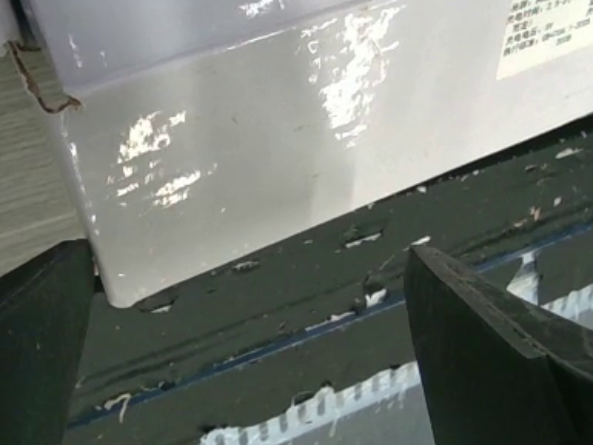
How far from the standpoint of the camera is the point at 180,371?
0.30 m

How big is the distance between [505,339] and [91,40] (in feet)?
0.27

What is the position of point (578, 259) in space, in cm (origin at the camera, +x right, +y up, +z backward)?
(16.1, -2.1, -39.3)

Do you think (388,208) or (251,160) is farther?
(388,208)

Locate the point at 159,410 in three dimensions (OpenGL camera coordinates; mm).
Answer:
(-62, -84, -300)

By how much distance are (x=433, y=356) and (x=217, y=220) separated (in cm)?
5.4

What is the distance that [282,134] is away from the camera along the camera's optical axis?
5.63 inches

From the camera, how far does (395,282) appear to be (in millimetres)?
335

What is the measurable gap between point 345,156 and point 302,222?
20 mm

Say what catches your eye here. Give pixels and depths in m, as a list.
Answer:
- box wall (299, 99): 0.140 m

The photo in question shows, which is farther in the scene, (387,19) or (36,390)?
(387,19)

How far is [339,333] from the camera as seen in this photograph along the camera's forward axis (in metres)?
0.33

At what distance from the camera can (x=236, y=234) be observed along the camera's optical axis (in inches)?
6.06

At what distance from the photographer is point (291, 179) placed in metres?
0.15

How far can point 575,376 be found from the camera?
76 millimetres

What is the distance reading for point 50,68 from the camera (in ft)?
0.39

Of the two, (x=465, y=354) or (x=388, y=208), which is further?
(x=388, y=208)
